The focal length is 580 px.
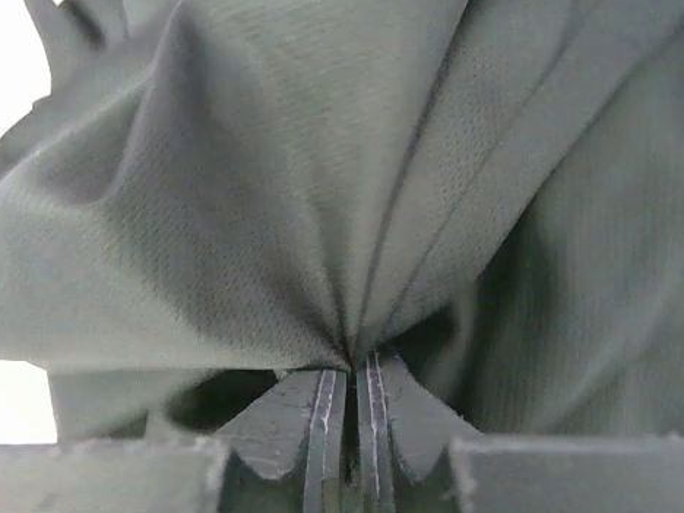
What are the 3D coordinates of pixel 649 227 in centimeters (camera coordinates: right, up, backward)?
(8.6, 0.8, -15.9)

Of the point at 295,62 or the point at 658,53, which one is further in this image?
the point at 658,53

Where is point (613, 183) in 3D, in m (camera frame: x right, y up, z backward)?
(0.077, 0.021, -0.161)

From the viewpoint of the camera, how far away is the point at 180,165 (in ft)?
0.474

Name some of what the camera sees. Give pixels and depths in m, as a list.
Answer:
- black shirt [298,165]: 0.144 m

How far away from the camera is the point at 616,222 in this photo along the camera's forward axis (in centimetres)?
15.9

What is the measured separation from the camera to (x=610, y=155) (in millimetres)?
162

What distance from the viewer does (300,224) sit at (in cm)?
14.2

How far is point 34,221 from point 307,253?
70 mm

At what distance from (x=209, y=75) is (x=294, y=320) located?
67mm

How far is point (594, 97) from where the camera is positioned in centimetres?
15.4

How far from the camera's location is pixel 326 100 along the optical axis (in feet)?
0.459

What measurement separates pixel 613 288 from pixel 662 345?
2.4 centimetres

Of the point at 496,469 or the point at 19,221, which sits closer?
the point at 496,469

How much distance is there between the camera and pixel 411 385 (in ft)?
0.329

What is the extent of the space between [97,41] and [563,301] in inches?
6.95

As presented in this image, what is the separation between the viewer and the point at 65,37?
0.204m
